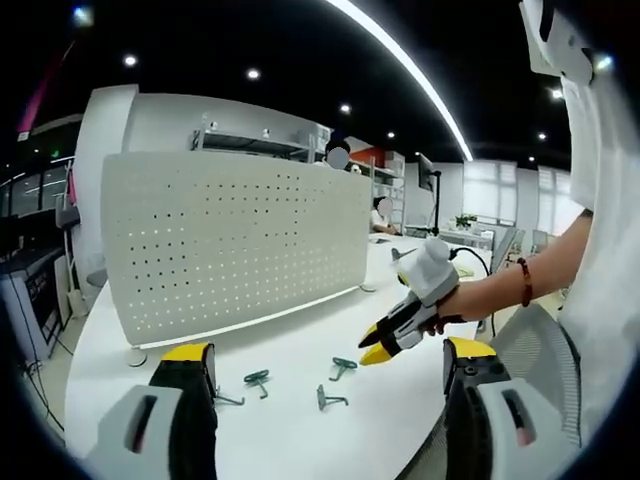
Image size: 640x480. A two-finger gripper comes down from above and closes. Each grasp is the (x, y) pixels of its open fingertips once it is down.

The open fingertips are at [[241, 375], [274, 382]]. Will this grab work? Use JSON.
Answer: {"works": true}

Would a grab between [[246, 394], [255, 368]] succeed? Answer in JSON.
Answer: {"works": true}

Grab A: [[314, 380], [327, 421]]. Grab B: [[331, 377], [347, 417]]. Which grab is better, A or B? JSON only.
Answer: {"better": "A", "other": "misses"}

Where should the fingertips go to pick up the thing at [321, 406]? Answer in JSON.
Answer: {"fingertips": [[310, 399], [331, 398]]}

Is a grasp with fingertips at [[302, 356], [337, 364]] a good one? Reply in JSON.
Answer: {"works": false, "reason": "finger_hits_object"}

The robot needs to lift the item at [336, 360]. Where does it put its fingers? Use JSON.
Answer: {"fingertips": [[326, 363], [363, 367]]}

